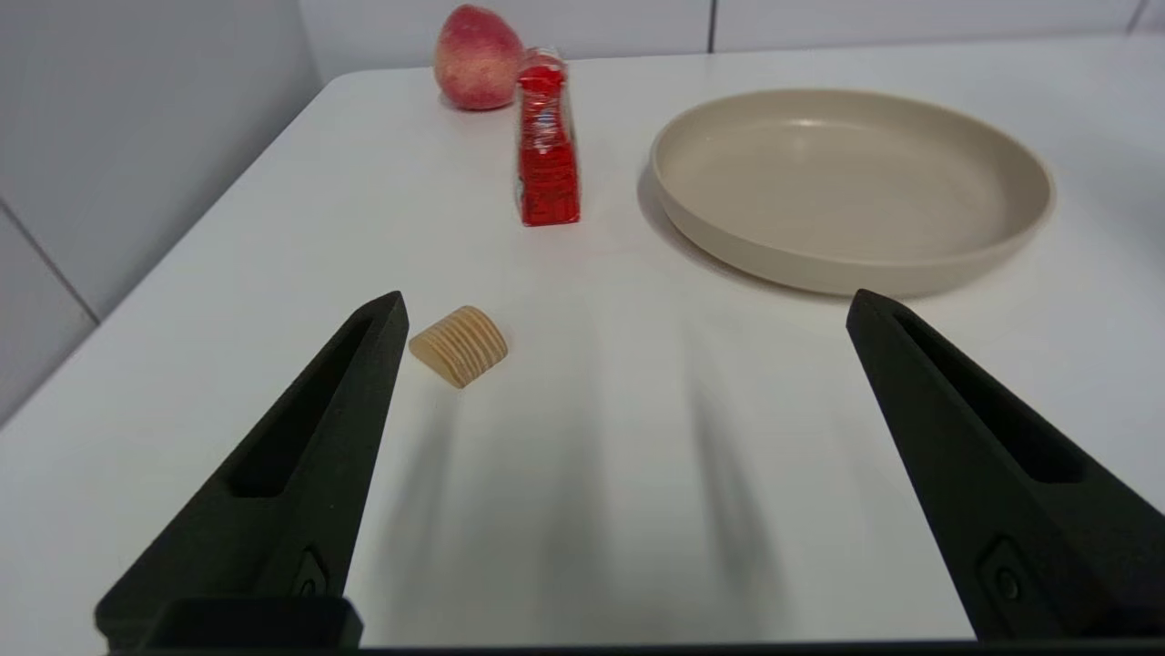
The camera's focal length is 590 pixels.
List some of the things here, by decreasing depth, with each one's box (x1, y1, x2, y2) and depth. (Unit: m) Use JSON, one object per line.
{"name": "pink peach", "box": [433, 5, 523, 110], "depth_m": 0.453}
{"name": "beige oval tray", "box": [651, 89, 1054, 296], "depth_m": 0.360}
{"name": "red candy package", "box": [517, 48, 580, 226], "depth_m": 0.328}
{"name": "ridged wooden block", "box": [409, 306, 508, 389], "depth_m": 0.257}

